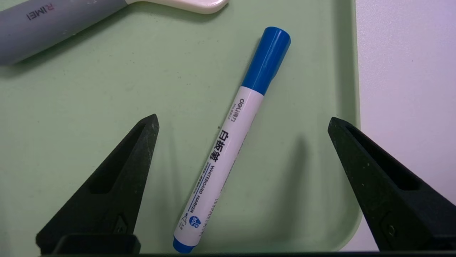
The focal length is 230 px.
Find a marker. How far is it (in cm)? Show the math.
Pixel: (221, 160)
Opposite edges: (218, 135), (241, 145)
Apparent size = √((241 - 218)² + (145 - 135)²) = 25 px
True size ≈ 1.5 cm
Distance from the camera = focal length · true size / apparent size = 230 · 1.5 / 25 = 13.8 cm
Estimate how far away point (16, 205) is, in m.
0.146
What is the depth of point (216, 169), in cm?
13.4
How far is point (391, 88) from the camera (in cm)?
15.1
